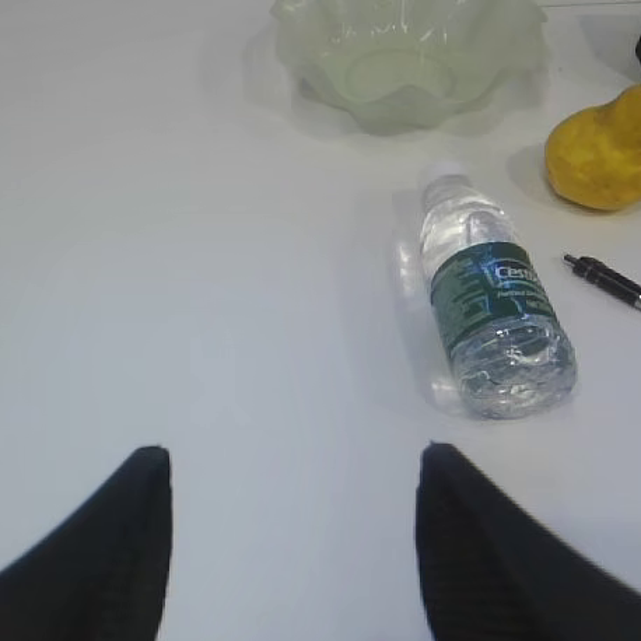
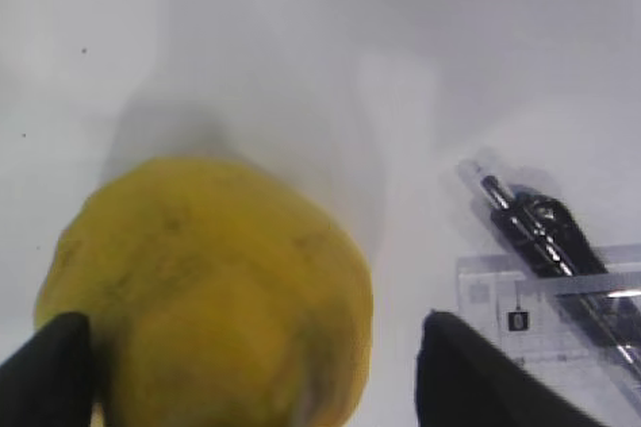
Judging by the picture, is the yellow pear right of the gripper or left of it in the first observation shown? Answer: right
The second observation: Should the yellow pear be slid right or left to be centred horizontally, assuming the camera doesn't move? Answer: right
